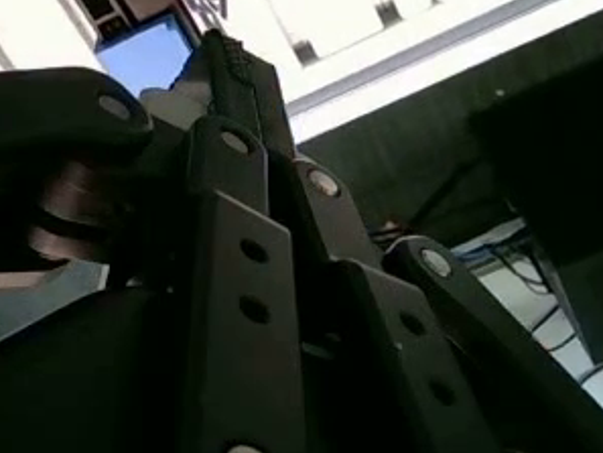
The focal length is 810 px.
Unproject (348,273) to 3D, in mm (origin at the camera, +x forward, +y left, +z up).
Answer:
(102, -5, -6)

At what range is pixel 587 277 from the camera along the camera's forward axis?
43.32 inches

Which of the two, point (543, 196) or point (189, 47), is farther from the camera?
point (543, 196)

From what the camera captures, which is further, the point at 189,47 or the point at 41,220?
the point at 189,47

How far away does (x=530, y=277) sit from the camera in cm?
139.0

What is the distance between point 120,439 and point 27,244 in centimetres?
4.2

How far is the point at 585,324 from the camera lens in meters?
1.155

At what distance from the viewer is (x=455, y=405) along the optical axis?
0.290 feet

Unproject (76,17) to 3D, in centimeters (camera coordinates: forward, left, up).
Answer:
(33.4, 9.8, 9.1)

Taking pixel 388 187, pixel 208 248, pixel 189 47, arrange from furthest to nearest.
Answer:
pixel 388 187, pixel 189 47, pixel 208 248

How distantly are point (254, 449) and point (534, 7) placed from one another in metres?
0.329

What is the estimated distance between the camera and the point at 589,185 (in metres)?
1.154

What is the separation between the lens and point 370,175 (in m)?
1.413

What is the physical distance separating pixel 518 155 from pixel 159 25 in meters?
1.141

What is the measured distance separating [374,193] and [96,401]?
1.376 metres

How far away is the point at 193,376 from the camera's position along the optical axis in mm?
73

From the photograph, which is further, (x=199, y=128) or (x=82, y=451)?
(x=199, y=128)

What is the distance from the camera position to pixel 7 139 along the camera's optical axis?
9.2 centimetres

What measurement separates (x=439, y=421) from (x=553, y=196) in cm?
113.8

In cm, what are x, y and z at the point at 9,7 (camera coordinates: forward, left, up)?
(32.6, 12.5, 9.4)

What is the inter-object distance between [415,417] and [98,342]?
3.2cm

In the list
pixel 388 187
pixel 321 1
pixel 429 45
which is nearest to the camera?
pixel 321 1

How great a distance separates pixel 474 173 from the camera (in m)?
1.409
